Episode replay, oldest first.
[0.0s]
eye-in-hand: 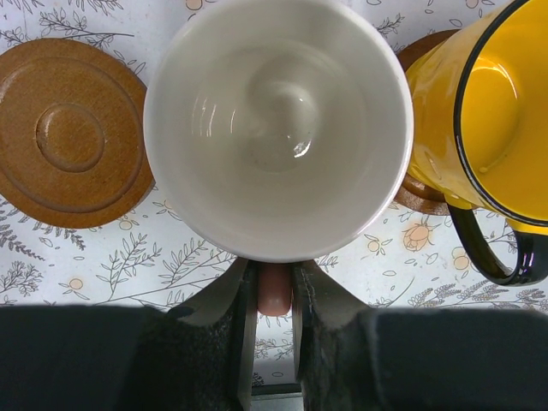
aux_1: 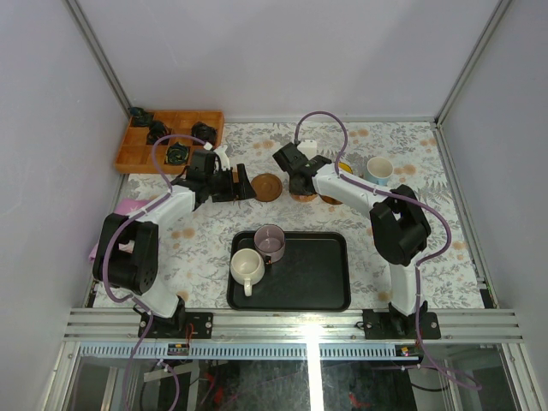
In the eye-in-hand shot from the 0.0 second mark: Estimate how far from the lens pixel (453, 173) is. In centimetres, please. 13.3 cm.
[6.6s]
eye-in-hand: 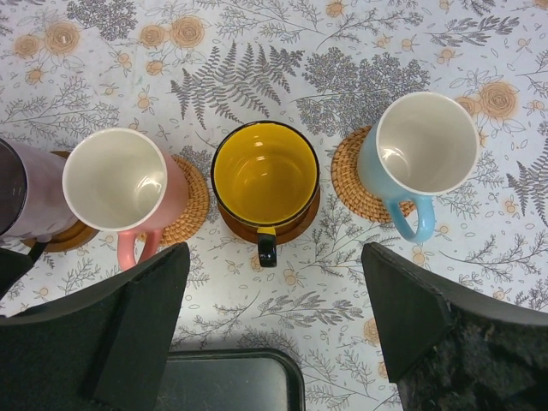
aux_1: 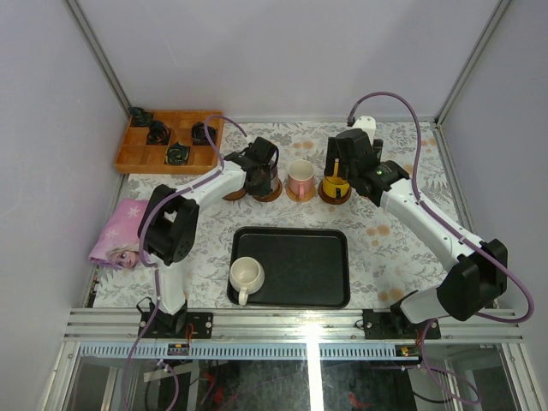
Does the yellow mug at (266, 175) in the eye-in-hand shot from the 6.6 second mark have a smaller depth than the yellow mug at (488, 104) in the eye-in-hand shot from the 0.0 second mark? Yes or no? No.
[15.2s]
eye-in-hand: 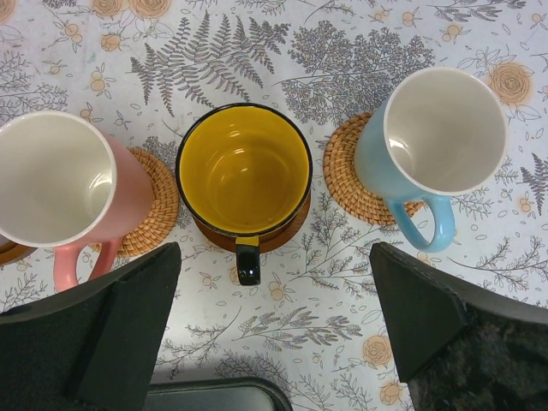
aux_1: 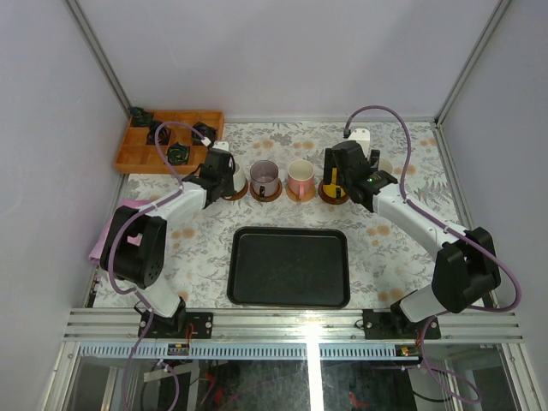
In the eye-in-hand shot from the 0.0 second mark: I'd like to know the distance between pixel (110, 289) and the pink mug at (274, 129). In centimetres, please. 16.4 cm.
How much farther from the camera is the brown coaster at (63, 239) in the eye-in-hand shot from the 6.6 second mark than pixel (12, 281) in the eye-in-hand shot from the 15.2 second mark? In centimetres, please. 5.8 cm.
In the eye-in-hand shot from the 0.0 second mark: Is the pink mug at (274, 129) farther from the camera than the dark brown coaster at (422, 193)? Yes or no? No.
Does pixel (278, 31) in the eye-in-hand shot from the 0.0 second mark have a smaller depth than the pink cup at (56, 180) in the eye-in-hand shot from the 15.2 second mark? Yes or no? Yes.
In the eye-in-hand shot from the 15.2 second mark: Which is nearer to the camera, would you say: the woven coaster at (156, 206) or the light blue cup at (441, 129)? The light blue cup.
